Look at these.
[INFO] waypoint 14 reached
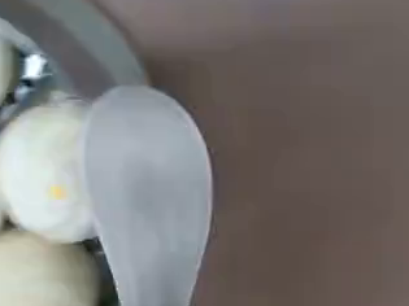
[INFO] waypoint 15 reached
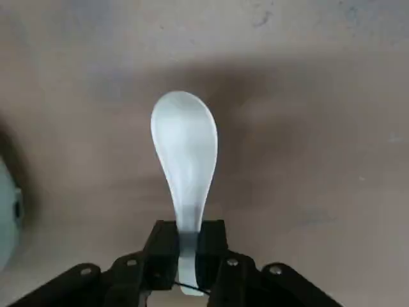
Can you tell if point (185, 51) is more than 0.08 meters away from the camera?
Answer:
yes
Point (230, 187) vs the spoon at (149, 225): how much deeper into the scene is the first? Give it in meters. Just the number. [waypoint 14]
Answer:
0.308
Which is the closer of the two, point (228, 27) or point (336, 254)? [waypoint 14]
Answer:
point (228, 27)
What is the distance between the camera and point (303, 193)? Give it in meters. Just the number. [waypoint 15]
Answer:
0.223
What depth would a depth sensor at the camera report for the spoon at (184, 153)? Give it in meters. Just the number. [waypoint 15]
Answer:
0.140
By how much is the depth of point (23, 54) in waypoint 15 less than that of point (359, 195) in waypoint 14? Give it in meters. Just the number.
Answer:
0.268
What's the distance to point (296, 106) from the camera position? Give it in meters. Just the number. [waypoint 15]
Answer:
0.193
